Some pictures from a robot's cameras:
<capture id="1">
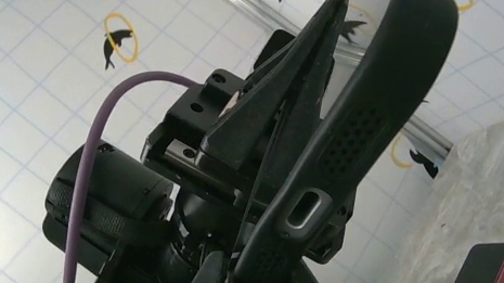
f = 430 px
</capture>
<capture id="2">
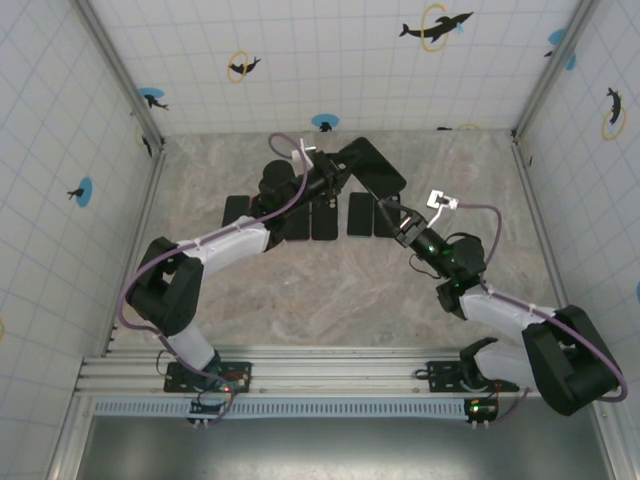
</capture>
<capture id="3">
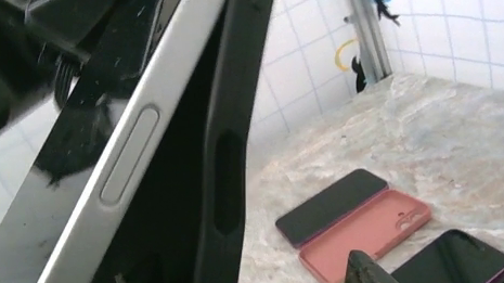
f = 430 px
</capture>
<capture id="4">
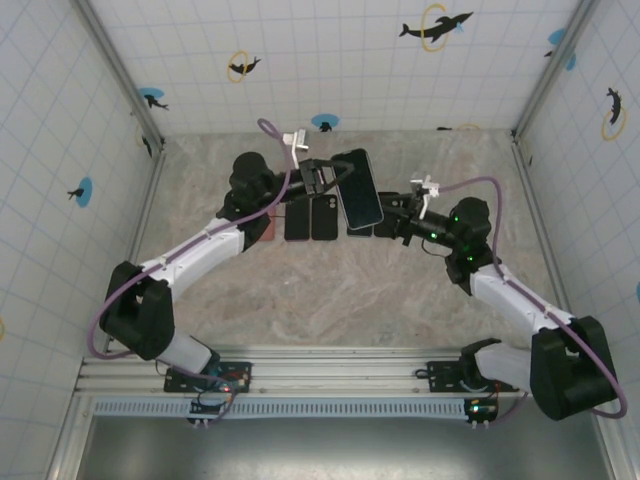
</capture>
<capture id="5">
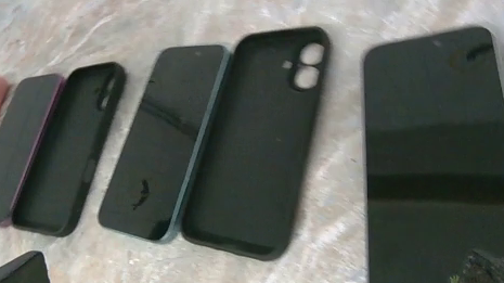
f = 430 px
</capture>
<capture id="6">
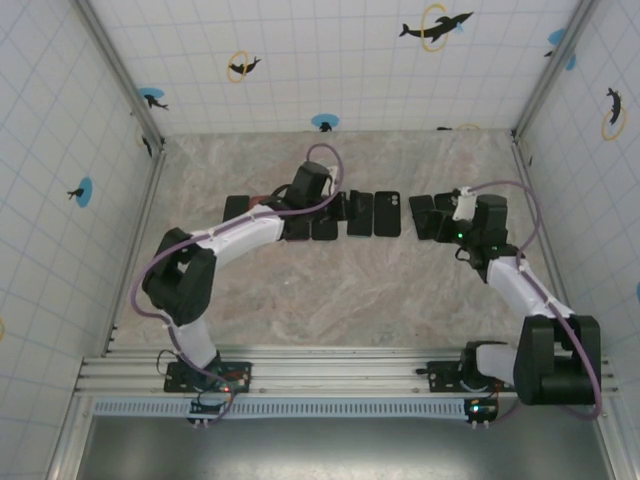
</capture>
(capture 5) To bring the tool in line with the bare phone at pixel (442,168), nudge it right.
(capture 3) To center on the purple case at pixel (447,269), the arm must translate right.
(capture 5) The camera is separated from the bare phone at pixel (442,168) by 20.3cm.
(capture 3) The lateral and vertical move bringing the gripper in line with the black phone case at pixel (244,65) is 0.2cm left and 4.9cm up.
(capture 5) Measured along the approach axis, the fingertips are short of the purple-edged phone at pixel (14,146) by 26.4cm.
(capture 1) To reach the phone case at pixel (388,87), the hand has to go right.
